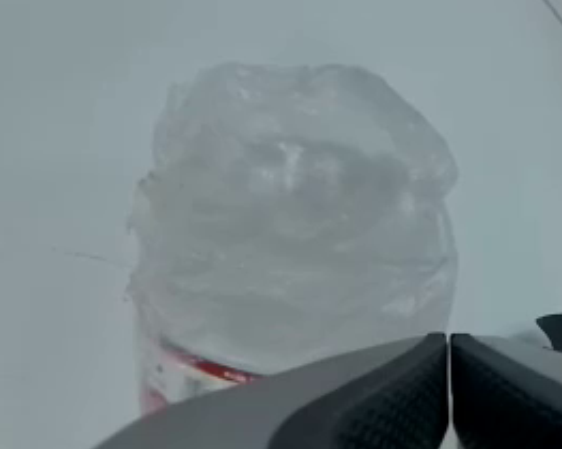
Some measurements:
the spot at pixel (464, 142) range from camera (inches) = 21.1
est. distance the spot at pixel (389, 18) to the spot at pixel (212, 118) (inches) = 17.6
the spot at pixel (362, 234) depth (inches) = 7.2
